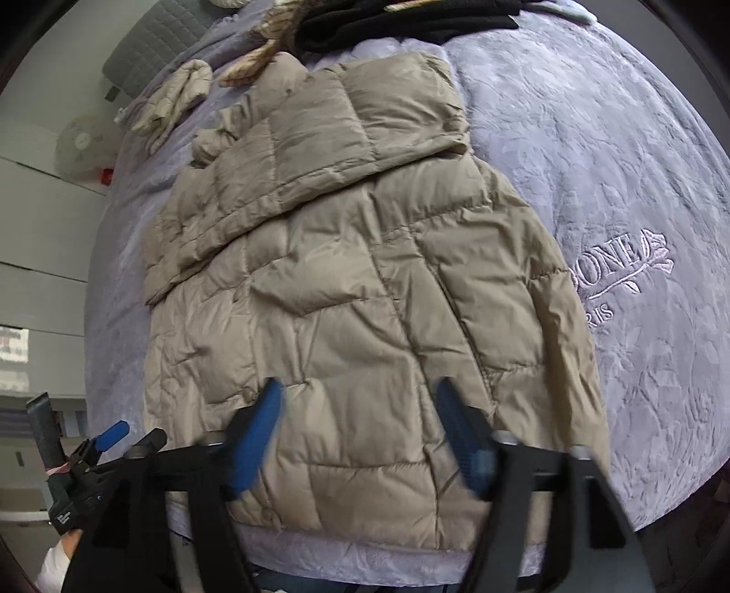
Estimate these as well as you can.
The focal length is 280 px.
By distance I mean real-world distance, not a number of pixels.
- d(the spot at pixel (463,159), the spot at pixel (161,182)): 62.8 centimetres
- the spot at pixel (463,159) camera distance: 18.2 centimetres
- farthest of the spot at pixel (198,171) and the spot at pixel (351,479): the spot at pixel (198,171)
- closer to viewer the spot at pixel (161,182) vs the spot at pixel (447,234): the spot at pixel (447,234)
- Euclidean distance the spot at pixel (198,171) to the spot at pixel (266,184): 18.4 centimetres
- distant one of the spot at pixel (266,184), the spot at pixel (490,325): the spot at pixel (266,184)
- the spot at pixel (490,325) to the spot at pixel (351,479) straight line: 14.5 centimetres
